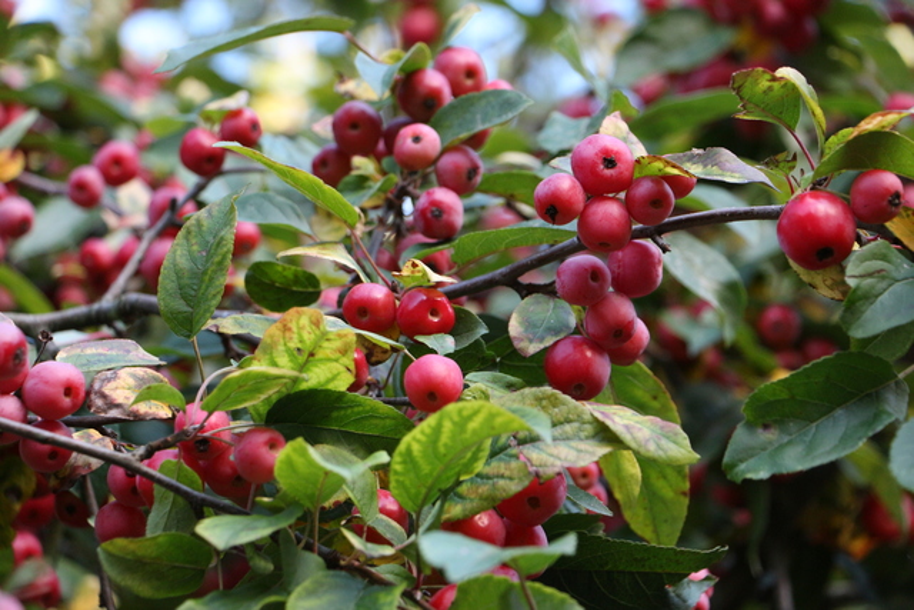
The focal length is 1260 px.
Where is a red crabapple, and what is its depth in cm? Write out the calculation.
Location: (816, 230)
Opposite edges: (777, 222), (856, 237)
Size in the image = √((856 - 777)² + (237 - 222)²) = 80 px
Actual size ≈ 1.9 cm
Distance = focal length × actual size / size in the image = 1260 × 1.9 / 80 = 29.9 cm
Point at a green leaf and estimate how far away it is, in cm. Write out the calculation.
Location: (250, 37)
Opposite edges: (156, 70), (350, 19)
Size in the image = √((350 - 156)² + (70 - 19)²) = 201 px
Actual size ≈ 6.0 cm
Distance = focal length × actual size / size in the image = 1260 × 6.0 / 201 = 37.6 cm
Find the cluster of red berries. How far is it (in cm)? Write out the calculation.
Location: (620, 266)
Opposite edges: (591, 397), (614, 137)
Size in the image = √((614 - 591)² + (397 - 137)²) = 261 px
Actual size ≈ 6.4 cm
Distance = focal length × actual size / size in the image = 1260 × 6.4 / 261 = 30.9 cm
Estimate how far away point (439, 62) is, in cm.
39.4
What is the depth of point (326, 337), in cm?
28.9
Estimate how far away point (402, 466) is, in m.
0.27
